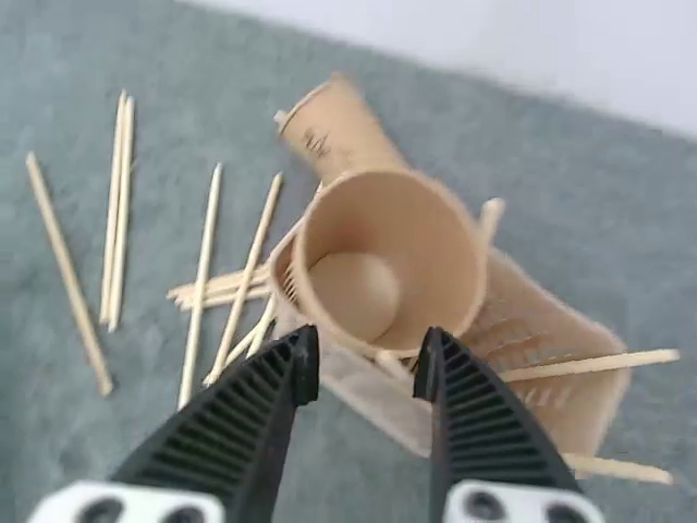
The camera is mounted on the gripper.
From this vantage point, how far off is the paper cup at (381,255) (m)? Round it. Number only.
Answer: 0.26
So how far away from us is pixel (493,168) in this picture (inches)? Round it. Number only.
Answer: 17
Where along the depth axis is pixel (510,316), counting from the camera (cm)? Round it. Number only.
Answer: 26
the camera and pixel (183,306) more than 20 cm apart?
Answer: yep
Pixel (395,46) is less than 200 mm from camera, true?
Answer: nope
